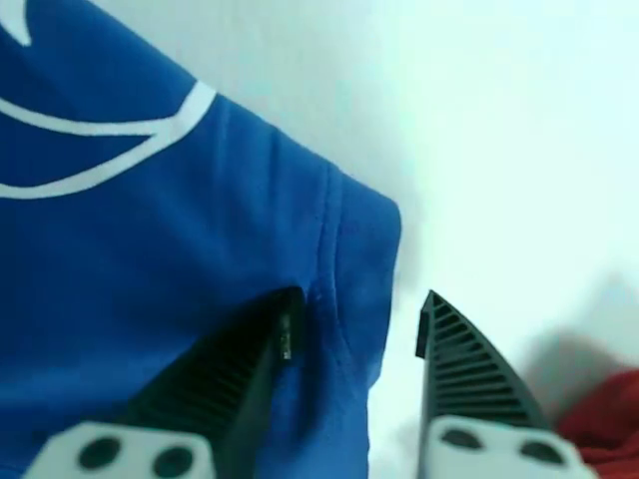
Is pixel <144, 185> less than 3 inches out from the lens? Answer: nope
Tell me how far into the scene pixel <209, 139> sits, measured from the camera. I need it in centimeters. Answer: 11.0 centimeters
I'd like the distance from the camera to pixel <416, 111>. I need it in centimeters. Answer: 11.8 centimeters
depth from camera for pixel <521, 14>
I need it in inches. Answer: 4.5 inches
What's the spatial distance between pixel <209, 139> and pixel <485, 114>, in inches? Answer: 2.8 inches
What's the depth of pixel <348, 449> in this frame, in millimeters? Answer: 134 millimeters
